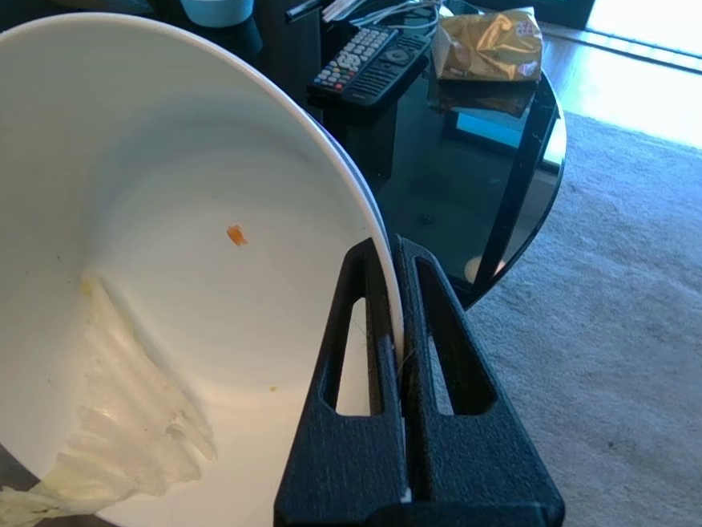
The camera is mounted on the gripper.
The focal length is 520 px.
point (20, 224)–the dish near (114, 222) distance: 0.028 m
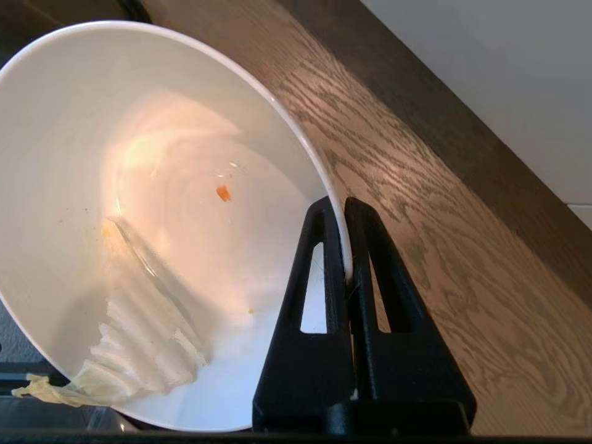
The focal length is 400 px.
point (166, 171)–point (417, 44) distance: 0.420 m
